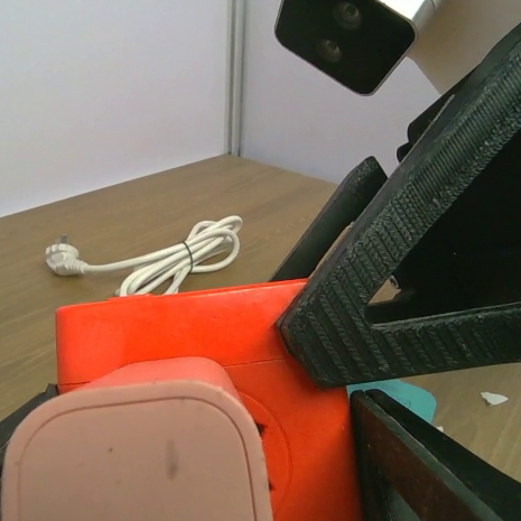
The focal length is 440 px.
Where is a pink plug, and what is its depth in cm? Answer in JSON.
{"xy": [139, 448], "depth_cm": 5.4}
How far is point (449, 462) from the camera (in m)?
0.06
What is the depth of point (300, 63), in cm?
75.2
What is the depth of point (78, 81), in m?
0.64
